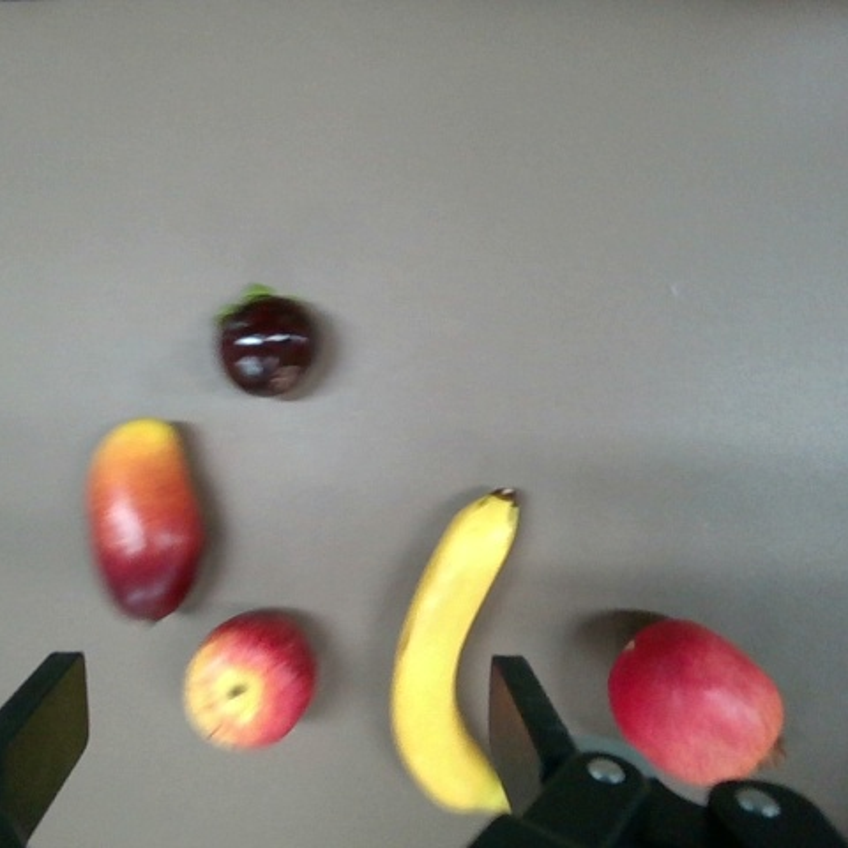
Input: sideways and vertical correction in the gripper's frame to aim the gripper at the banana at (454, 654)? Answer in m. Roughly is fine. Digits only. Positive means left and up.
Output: [-0.08, -0.08]
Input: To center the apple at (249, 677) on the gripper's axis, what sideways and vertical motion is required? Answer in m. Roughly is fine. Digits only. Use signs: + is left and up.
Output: [0.03, -0.09]
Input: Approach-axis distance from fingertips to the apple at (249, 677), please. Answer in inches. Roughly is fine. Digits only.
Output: 8
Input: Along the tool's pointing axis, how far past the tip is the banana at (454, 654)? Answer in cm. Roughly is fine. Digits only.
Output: 21
